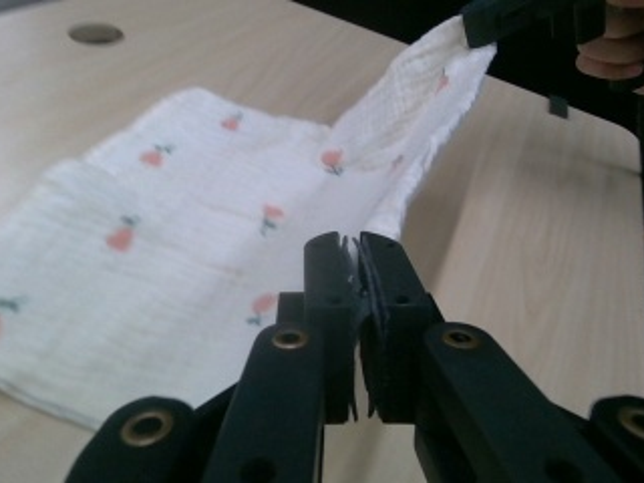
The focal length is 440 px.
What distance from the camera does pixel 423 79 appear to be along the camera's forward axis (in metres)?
0.284

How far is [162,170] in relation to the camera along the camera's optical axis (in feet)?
0.984

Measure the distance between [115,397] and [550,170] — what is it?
38.0 cm

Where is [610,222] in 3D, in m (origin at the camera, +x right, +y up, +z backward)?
(0.230, 0.015, -0.353)

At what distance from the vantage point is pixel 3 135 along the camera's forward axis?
29.2 cm

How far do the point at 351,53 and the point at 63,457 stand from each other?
0.453 m

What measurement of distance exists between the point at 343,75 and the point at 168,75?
0.560 ft

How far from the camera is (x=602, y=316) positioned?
0.924ft

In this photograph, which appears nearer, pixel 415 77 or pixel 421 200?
pixel 415 77

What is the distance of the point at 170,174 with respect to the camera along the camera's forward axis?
11.74 inches

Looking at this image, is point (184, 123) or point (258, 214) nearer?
point (258, 214)

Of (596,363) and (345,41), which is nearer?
(596,363)

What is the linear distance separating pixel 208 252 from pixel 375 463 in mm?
144

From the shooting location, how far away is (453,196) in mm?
339

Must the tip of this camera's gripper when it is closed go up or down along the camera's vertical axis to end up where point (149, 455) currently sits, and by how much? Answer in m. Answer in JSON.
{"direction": "down", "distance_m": 0.018}

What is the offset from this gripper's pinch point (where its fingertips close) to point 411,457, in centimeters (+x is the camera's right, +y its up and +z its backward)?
(3.5, -9.1, -8.6)

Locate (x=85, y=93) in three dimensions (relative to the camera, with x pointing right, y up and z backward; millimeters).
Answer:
(-191, 119, -344)

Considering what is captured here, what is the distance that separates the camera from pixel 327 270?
0.088 metres

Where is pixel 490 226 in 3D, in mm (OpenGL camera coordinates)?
(122, 11, -323)

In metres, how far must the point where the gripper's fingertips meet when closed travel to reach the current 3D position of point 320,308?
0.038

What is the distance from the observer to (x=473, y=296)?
0.274m

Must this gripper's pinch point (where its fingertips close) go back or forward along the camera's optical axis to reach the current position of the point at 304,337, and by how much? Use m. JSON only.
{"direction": "back", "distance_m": 0.043}

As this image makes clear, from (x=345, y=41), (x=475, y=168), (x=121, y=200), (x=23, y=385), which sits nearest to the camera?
(x=23, y=385)

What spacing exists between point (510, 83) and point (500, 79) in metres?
0.013

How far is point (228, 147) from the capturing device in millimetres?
330

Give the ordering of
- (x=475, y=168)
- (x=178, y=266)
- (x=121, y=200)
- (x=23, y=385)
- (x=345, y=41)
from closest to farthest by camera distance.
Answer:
(x=23, y=385)
(x=178, y=266)
(x=121, y=200)
(x=475, y=168)
(x=345, y=41)

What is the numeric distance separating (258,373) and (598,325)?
282 mm
